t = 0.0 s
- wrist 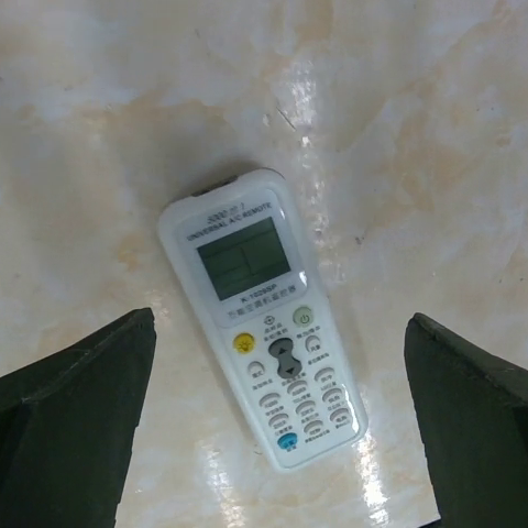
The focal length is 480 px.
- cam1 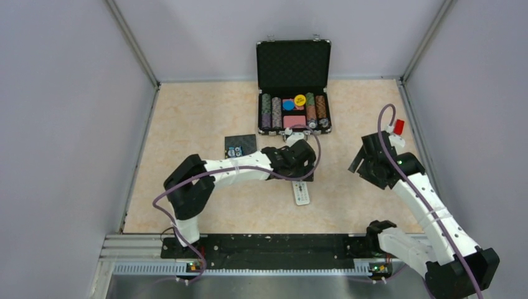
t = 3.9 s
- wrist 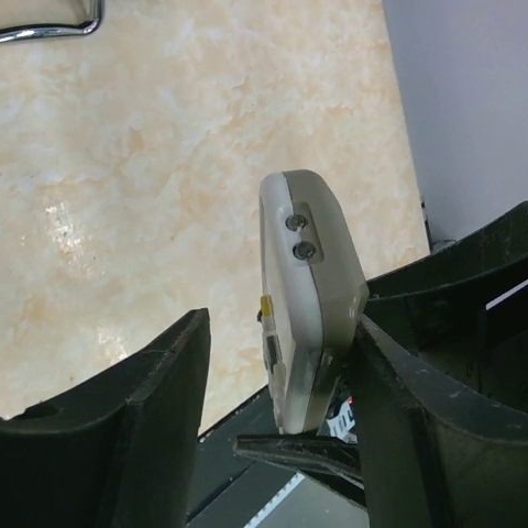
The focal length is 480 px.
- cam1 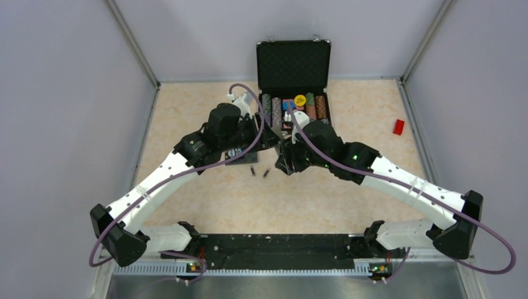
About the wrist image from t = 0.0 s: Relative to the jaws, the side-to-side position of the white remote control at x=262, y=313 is 0.5 centimeters to the left.
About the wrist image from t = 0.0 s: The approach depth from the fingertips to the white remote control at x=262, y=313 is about 2.3 centimeters.
